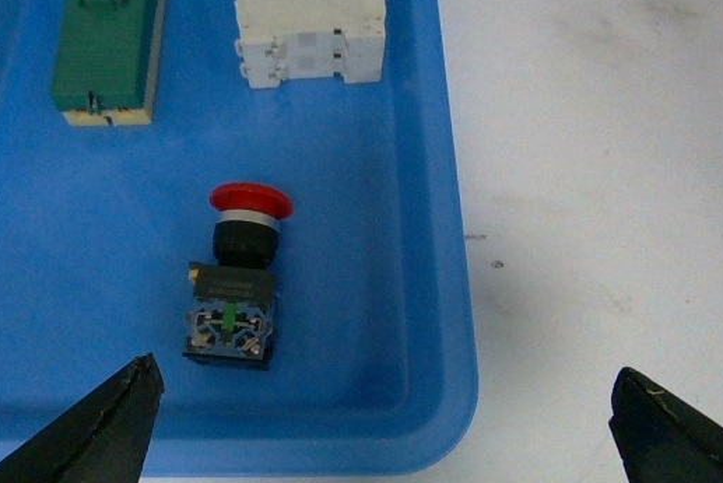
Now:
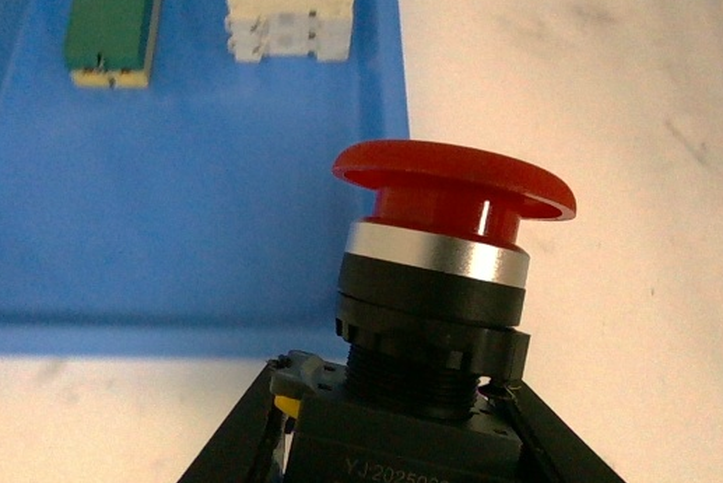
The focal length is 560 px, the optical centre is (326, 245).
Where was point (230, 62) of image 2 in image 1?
[244, 88]
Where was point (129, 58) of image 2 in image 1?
[126, 95]
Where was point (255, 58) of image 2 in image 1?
[272, 83]
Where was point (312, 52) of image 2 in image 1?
[339, 73]
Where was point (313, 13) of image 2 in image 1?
[339, 30]
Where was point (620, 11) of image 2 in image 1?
[701, 3]
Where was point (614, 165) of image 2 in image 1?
[702, 198]
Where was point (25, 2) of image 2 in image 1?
[11, 28]
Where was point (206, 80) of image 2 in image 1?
[217, 113]
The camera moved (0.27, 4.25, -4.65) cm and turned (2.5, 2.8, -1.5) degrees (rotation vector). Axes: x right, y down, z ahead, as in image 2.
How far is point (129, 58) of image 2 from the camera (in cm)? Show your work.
In image 1: (126, 95)
Lens distortion: small
Without the rotation = (126, 95) rotated by (-2.5, -2.8, 1.5) degrees = (101, 113)
Parallax in y = 113 − 58 = 55 px
Pixels from centre = 113 − 245 = -132 px
Depth = (focal length × move down − pixels from centre × move ahead) ÷ parallax = (560 × 4.25 − (-132) × (-4.65)) ÷ 55 = (2380 − 613.8) ÷ 55 = 1766.2 ÷ 55 = 32.1 cm
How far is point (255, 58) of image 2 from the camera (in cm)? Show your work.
In image 1: (272, 83)
Lens distortion: small
Without the rotation = (272, 83) rotated by (-2.5, -2.8, 1.5) degrees = (249, 107)
Parallax in y = 107 − 58 = 49 px
Pixels from centre = 107 − 245 = -138 px
Depth = (focal length × move down − pixels from centre × move ahead) ÷ parallax = (560 × 4.25 − (-138) × (-4.65)) ÷ 49 = (2380 − 641.7) ÷ 49 = 1738.3 ÷ 49 = 35.5 cm
